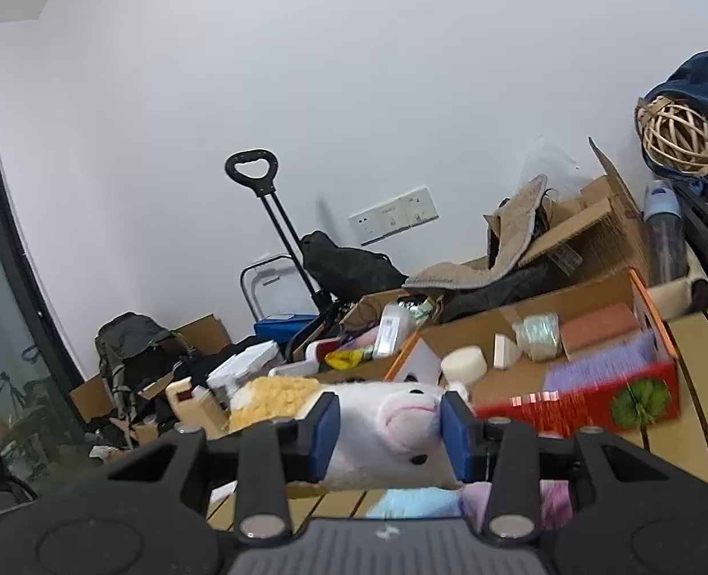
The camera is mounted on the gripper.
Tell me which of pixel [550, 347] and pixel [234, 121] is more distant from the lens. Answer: Pixel [234, 121].
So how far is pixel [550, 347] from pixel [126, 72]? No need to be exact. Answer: 6 feet.
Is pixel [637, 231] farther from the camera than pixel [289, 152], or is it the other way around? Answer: Pixel [289, 152].
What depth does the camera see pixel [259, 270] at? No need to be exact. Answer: 5 feet.
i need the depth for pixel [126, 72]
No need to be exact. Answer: 5 feet.
